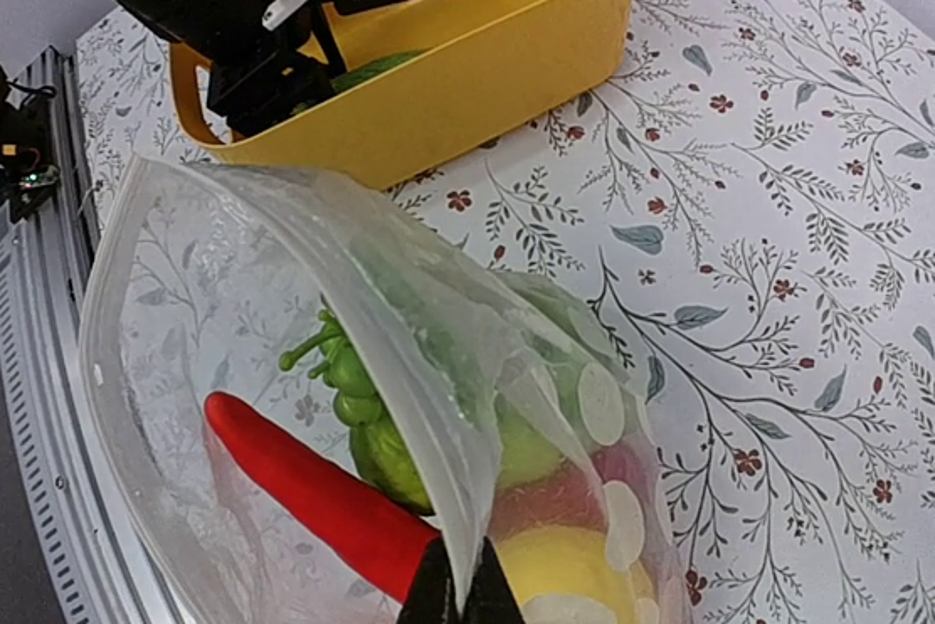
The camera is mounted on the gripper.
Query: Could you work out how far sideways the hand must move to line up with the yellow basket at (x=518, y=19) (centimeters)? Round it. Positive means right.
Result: 4
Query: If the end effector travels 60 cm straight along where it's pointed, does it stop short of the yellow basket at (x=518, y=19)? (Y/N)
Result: N
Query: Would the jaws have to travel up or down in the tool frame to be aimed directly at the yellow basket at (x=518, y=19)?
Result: up
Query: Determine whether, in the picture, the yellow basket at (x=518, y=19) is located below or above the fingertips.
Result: above
